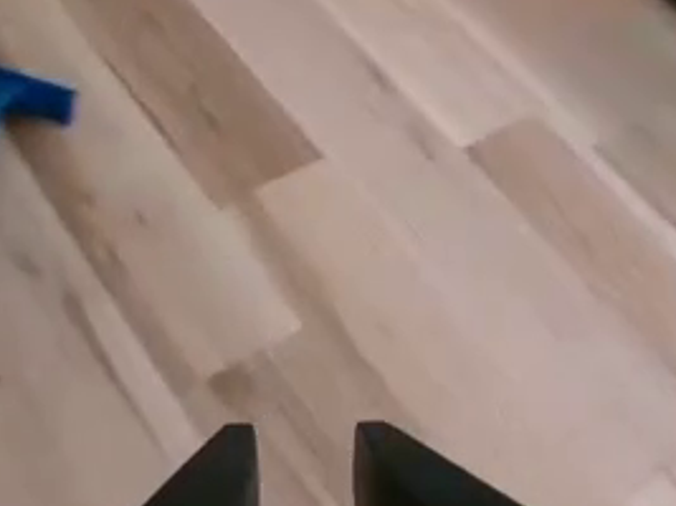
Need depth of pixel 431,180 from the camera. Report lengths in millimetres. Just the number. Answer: 282
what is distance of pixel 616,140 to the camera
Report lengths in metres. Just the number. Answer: 0.310
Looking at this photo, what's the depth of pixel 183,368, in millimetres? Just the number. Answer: 223
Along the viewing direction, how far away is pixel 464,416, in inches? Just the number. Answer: 9.2
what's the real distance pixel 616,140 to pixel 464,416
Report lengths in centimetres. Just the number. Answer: 13.2
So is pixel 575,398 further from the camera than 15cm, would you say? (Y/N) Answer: Y.
